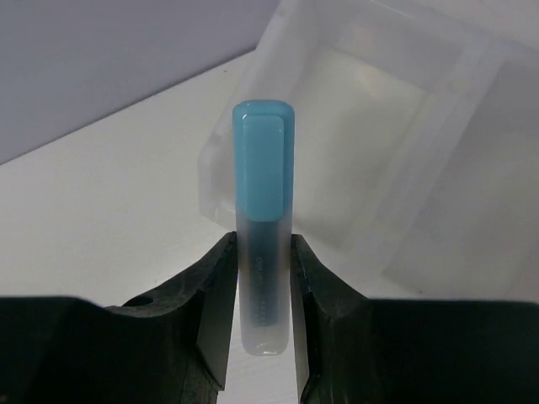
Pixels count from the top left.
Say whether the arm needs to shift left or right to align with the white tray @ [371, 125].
right
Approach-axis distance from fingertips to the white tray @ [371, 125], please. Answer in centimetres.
13.2 cm
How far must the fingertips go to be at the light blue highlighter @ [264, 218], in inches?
1.0 in
